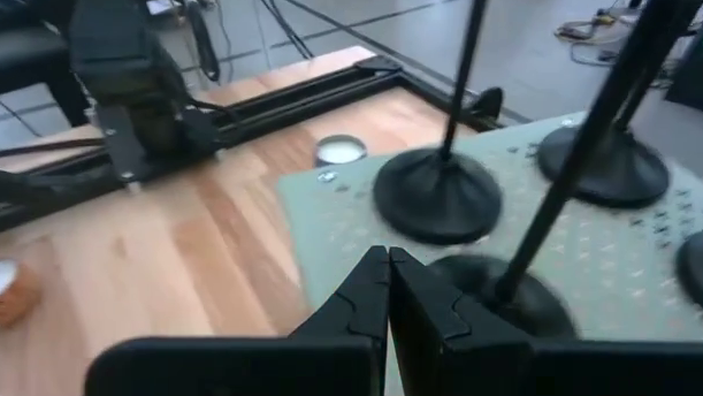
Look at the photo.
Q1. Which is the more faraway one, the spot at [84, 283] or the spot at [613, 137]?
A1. The spot at [84, 283]

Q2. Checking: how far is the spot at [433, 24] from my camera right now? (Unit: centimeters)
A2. 332.1 centimeters

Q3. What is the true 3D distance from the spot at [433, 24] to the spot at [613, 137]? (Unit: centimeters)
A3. 351.2 centimeters

